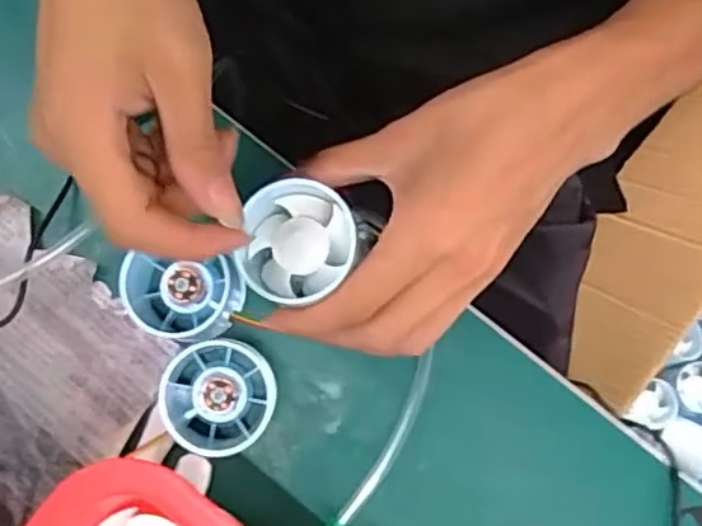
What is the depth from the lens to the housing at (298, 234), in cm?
31.7
